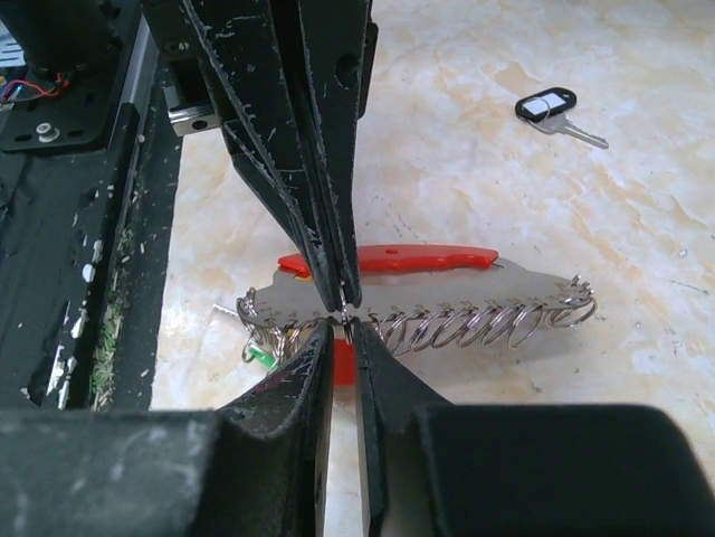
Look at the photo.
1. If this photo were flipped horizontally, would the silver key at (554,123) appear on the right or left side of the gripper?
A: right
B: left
B
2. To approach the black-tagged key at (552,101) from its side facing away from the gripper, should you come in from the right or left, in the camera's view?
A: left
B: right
B
